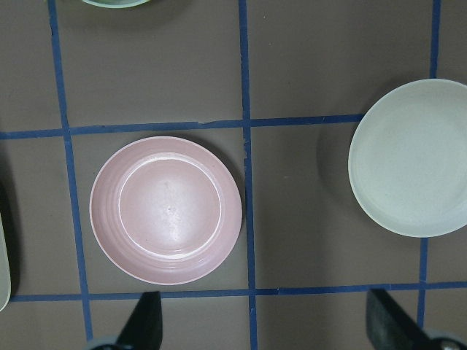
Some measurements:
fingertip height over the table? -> To bring its tips level with the table, the hand must descend 31.3 centimeters.
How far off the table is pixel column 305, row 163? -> Measured up from the table, pixel column 305, row 163 is at 0.0 centimeters.
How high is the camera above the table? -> The lens's height over the table is 46.3 centimeters.
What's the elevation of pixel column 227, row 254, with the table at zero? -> Relative to the table, the height of pixel column 227, row 254 is 1.8 centimeters.
